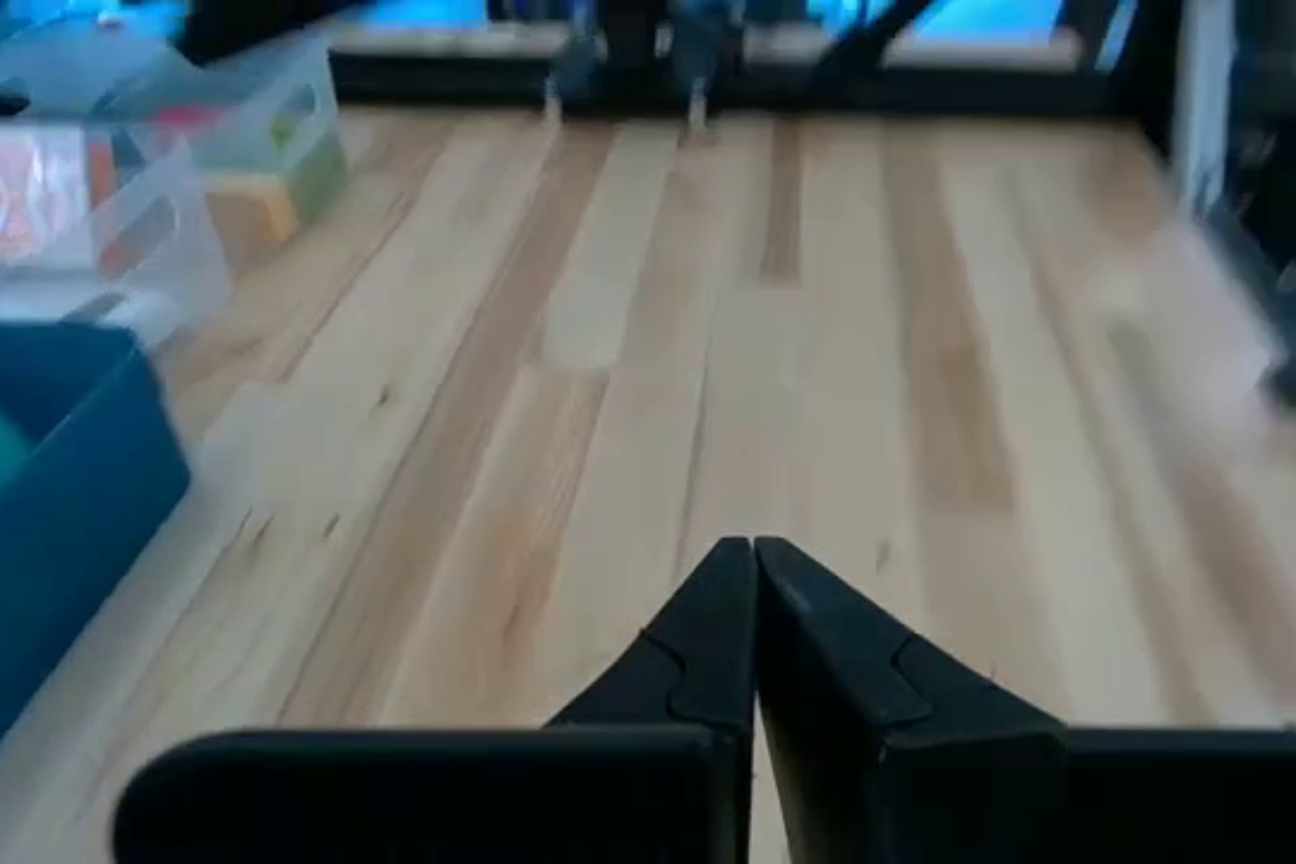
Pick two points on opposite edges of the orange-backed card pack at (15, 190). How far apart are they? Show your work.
True size ≈ 6.6 cm
Edge pixels: (15, 126), (15, 262)
Apparent size = 262 − 126 = 136 px
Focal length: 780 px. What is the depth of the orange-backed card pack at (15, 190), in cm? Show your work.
Depth = focal length × true size / apparent size = 780 × 6.6 / 136 = 37.9 cm
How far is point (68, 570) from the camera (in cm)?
26.2
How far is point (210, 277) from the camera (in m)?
0.405
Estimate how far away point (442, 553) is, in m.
0.297
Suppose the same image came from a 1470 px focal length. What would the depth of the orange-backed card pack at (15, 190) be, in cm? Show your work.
Depth = focal length × true size / apparent size = 1470 × 6.6 / 136 = 71.3 cm
